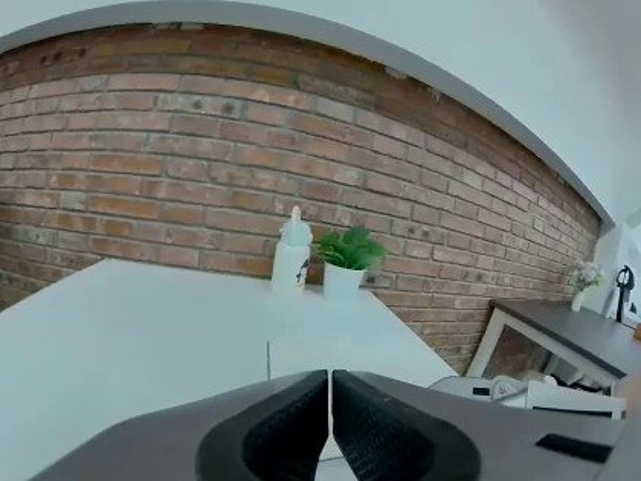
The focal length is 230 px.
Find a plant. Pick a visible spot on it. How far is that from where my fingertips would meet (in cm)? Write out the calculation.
Where the fingertips would meet: at (343, 365), depth ≈ 11.0 cm
Plant: at (353, 251), depth ≈ 56.1 cm
Ahead = object depth - fingertip depth = 56.1 - 11.0 = 45.1 cm
Right of the fingertips ≈ 5.6 cm
Down from the fingertips ≈ -7.6 cm
Straight-line distance = sqrt(ahead^2 + right^2 + down^2) = sqrt(45.1^2 + 5.6^2 + (-7.6)^2) = 46.1 cm
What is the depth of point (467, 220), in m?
0.794
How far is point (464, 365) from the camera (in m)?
1.012
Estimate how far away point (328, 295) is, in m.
0.599
